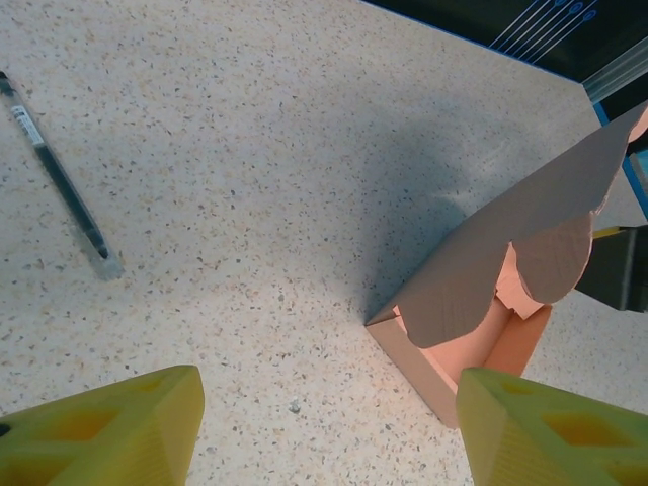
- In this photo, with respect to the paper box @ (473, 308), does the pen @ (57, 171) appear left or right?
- Left
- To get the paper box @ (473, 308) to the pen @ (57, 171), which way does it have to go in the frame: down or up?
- Up
